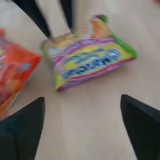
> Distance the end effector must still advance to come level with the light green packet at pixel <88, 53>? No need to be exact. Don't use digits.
Fourteen centimetres
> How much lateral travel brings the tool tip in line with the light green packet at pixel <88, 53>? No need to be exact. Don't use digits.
Right: two centimetres
